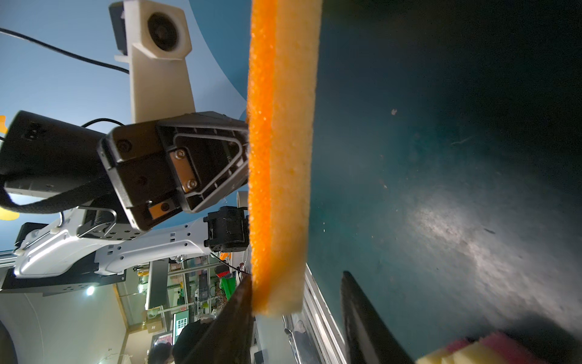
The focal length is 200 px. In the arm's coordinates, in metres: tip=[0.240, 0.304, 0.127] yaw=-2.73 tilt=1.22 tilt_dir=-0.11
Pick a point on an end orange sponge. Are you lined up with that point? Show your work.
End orange sponge: pixel (285, 21)
Where the gripper would land if it went straight down: (448, 245)
Offset right in the picture ≈ 0.022 m, after correcting for the viewing angle (in raw pixels, the point is left of the landing spot)
Offset up in the picture ≈ 0.097 m
Picture right, in the arm's axes = (cos(yaw), sin(yaw)) = (cos(-2.73), sin(-2.73)) = (-0.916, -0.400)
Picture up, in the arm's axes = (-sin(yaw), cos(yaw)) = (0.400, -0.916)
Move = offset right × picture right + offset up × picture up = 0.022 × (-0.916, -0.400) + 0.097 × (0.400, -0.916) = (0.019, -0.098) m
Target = tip + move = (0.240, 0.304) + (0.019, -0.098) = (0.259, 0.206) m
Length of the move = √(0.019² + (-0.098)²) = 0.100 m
Lined up (within 0.02 m)? 0.100 ≥ 0.02, so no
